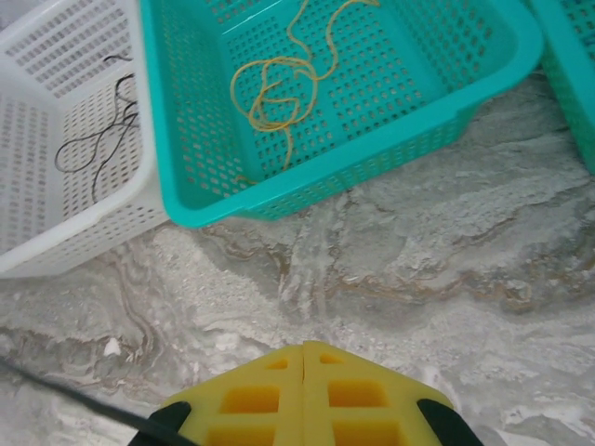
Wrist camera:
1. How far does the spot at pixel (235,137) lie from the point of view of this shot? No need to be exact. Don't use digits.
fifteen inches
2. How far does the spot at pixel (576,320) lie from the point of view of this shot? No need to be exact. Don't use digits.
nine inches
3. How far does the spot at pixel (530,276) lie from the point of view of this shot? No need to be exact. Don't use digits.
ten inches
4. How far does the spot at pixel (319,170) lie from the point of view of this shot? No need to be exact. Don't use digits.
nine inches
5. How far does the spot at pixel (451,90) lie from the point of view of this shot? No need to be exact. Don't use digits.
twelve inches
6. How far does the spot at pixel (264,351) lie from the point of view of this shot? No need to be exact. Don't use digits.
twelve inches
